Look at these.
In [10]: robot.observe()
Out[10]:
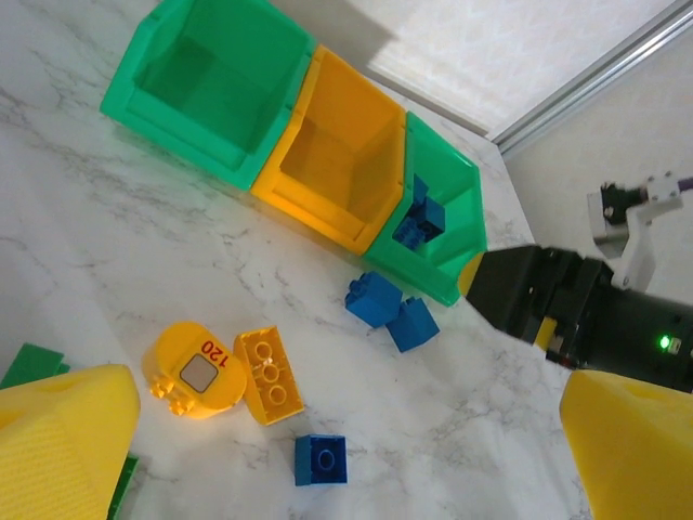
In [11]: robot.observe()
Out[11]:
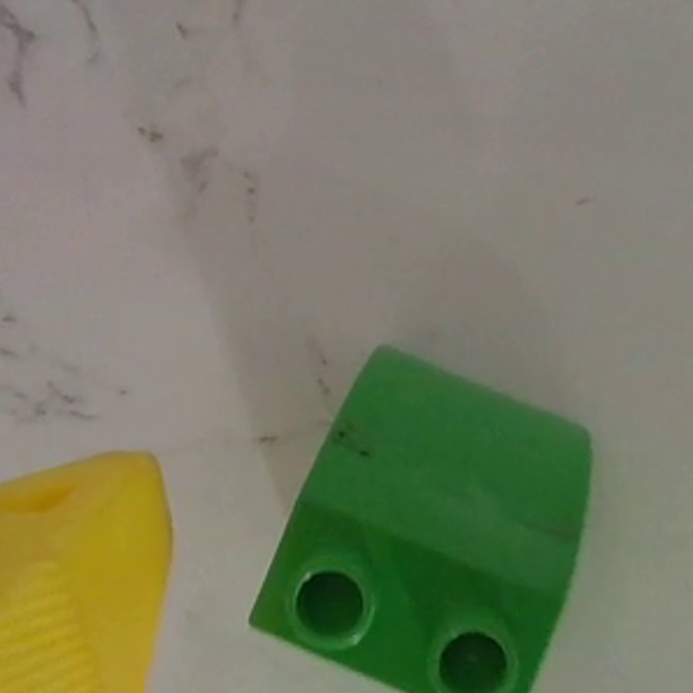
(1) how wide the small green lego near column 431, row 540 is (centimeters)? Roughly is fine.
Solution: The small green lego near column 431, row 540: about 3 centimetres.
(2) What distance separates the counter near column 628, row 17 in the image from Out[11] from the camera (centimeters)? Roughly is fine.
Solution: Depth: 13 centimetres.
